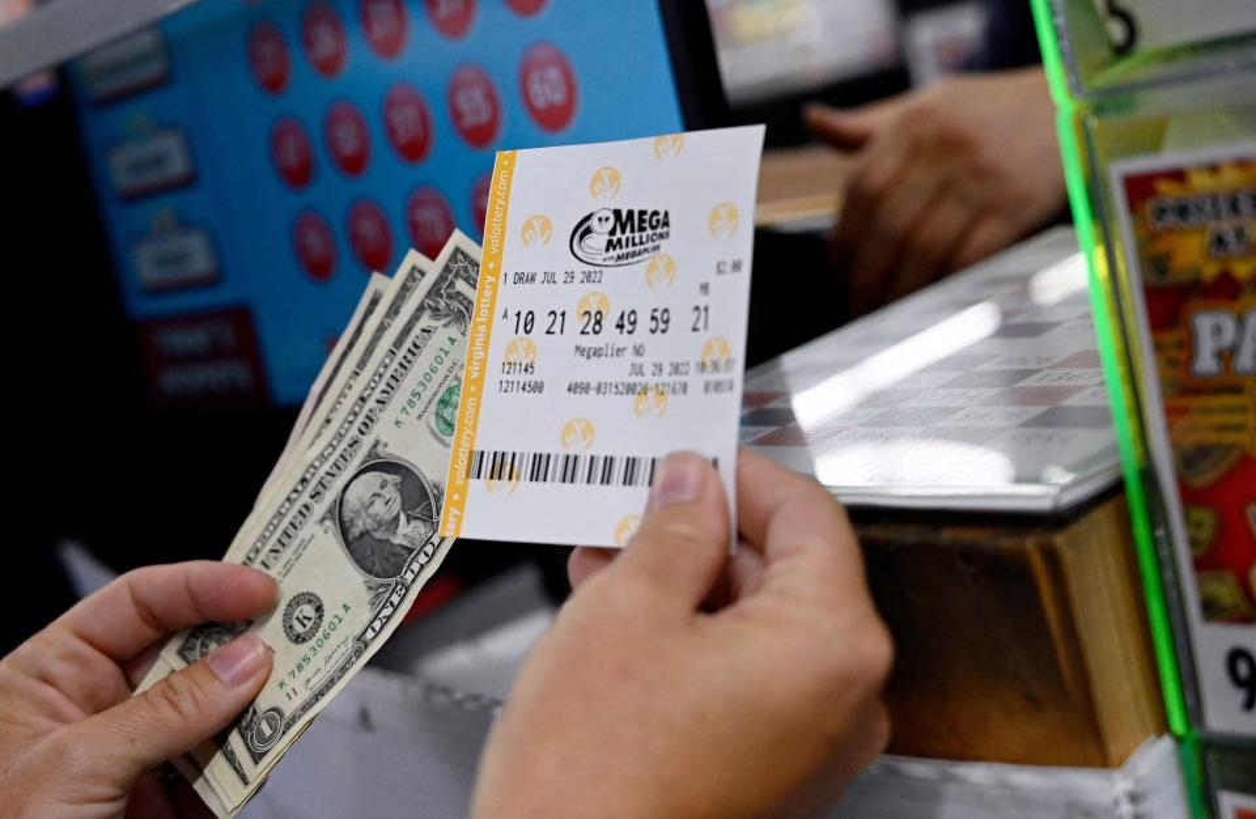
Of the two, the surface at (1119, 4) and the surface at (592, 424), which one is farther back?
the surface at (592, 424)
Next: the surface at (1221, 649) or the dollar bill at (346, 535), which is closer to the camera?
the surface at (1221, 649)
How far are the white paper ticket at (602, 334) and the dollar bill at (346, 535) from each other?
101 mm
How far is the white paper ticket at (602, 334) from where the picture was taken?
417 mm
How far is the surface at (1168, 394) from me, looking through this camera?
362 mm
